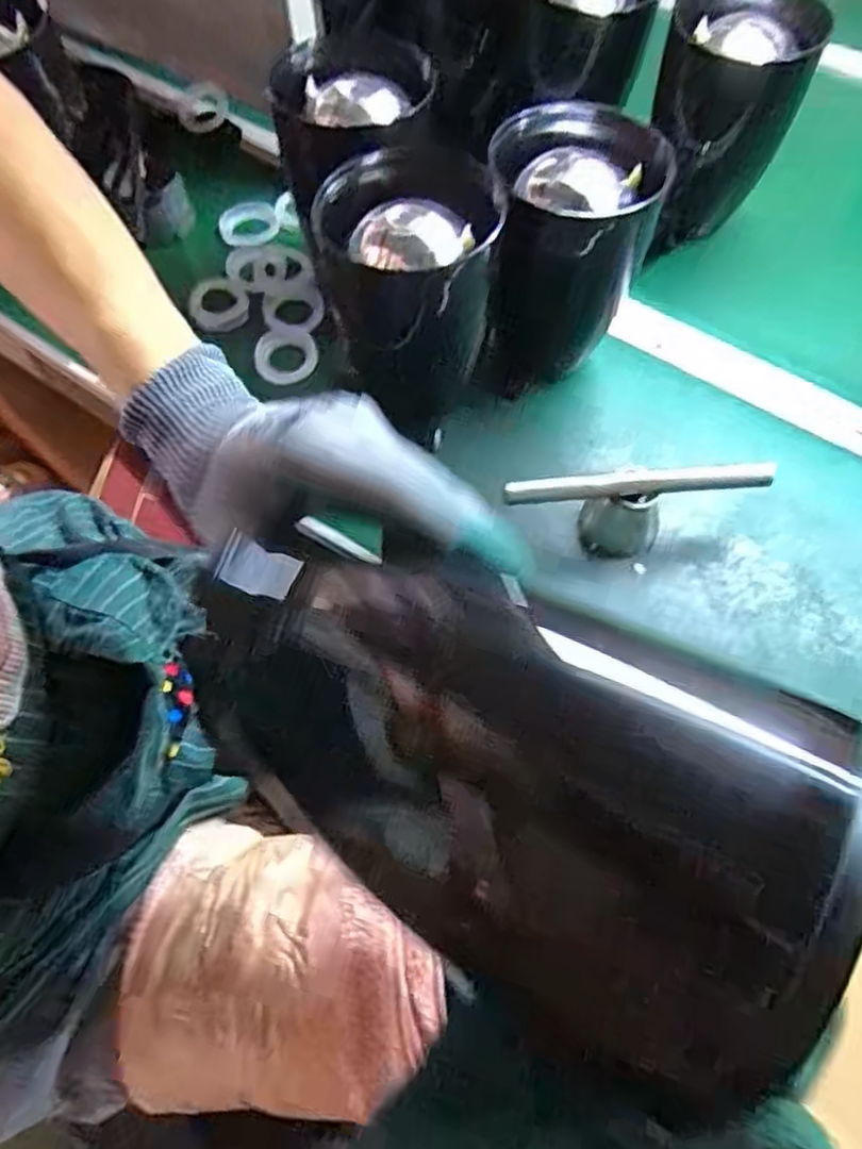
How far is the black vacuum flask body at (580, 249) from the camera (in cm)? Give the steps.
Edges: (555, 101), (553, 385)
Actual size parallel to the image plane ≈ 23.4 cm
Apparent size = √((555 - 553)² + (385 - 101)²) = 284 px
Focal length ≈ 710 px
Distance = focal length · actual size / apparent size = 710 · 23.4 / 284 = 58.5 cm
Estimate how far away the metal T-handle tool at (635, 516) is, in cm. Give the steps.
Edges: (502, 499), (776, 470)
Actual size parallel to the image plane ≈ 21.1 cm
Apparent size = √((776 - 502)² + (499 - 470)²) = 276 px
Distance = focal length · actual size / apparent size = 710 · 21.1 / 276 = 54.3 cm
